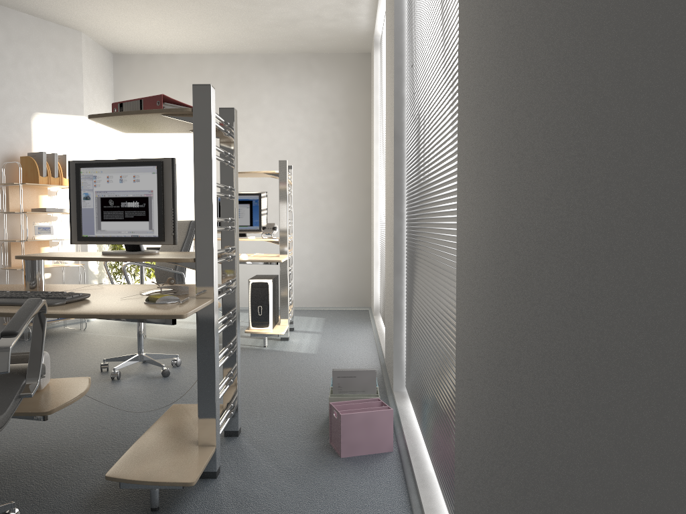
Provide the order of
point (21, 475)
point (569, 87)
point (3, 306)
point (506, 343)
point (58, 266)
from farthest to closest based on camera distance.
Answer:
point (58, 266) > point (21, 475) > point (3, 306) > point (506, 343) > point (569, 87)

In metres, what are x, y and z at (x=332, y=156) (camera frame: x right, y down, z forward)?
(-0.12, -1.17, 6.94)

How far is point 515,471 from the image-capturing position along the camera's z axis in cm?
90

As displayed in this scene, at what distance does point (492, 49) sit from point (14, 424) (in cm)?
304

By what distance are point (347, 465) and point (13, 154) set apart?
464 cm

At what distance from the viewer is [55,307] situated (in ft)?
6.85

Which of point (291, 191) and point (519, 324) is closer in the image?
point (519, 324)

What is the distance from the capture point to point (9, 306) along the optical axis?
2.11 meters

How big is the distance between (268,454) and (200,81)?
534 centimetres

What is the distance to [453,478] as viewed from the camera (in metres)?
1.84

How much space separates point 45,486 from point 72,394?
1.33 feet

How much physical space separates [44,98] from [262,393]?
401cm

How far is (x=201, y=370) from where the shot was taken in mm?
2360

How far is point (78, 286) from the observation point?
2.77 meters

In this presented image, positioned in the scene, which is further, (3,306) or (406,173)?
(406,173)

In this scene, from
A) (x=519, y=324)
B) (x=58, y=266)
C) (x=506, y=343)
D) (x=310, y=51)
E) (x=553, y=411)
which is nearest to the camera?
(x=553, y=411)

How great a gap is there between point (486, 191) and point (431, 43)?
59.4 inches

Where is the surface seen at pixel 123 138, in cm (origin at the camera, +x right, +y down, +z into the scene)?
(-257, -139, 695)

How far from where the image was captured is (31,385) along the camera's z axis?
1.87 m

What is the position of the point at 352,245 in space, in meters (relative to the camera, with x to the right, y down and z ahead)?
(0.11, -0.14, 6.99)

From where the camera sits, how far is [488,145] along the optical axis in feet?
3.50

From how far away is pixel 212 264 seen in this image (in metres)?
2.34

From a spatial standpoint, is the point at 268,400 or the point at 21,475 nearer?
the point at 21,475
